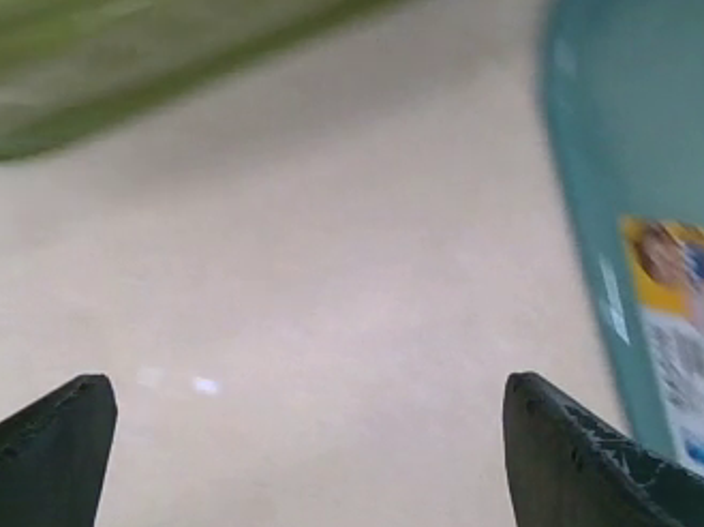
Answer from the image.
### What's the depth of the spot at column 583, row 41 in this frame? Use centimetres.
about 34.2 cm

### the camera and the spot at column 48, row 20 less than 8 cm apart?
no

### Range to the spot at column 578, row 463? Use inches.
about 4.0 in

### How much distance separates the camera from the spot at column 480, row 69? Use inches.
about 13.1 in

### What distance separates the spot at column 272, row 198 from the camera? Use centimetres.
about 31.9 cm

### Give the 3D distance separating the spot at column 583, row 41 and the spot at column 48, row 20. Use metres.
about 0.246 m

